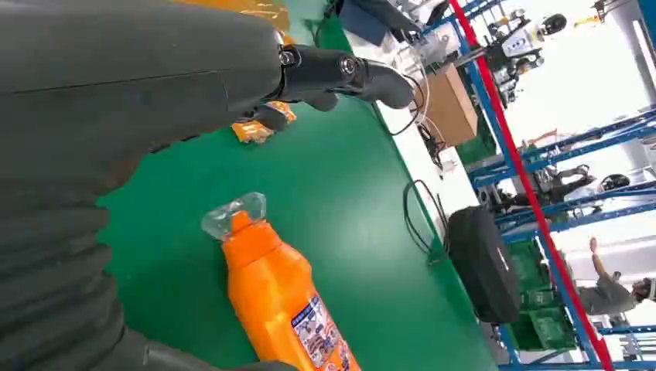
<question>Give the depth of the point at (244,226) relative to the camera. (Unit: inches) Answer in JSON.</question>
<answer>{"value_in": 11.9}</answer>
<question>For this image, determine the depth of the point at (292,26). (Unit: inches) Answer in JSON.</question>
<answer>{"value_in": 22.5}</answer>
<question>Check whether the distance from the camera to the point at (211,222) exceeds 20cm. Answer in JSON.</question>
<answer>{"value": true}</answer>
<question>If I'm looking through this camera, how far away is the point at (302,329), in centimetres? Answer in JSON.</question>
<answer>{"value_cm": 28.7}</answer>
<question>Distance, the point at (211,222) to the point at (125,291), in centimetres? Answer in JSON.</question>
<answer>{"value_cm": 8.2}</answer>
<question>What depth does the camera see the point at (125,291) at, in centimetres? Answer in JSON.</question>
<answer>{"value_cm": 24.2}</answer>
